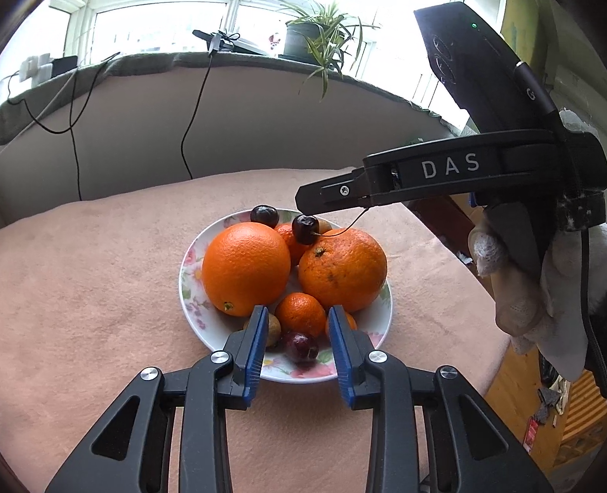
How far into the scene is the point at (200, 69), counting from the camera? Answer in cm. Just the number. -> 30.6
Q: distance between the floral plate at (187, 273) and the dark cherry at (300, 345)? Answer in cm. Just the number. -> 10.2
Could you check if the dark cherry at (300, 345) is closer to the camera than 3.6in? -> No
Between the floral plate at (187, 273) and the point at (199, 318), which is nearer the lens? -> point at (199, 318)
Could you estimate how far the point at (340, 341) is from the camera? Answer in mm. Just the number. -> 91
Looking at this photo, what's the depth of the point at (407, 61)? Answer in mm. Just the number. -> 1268
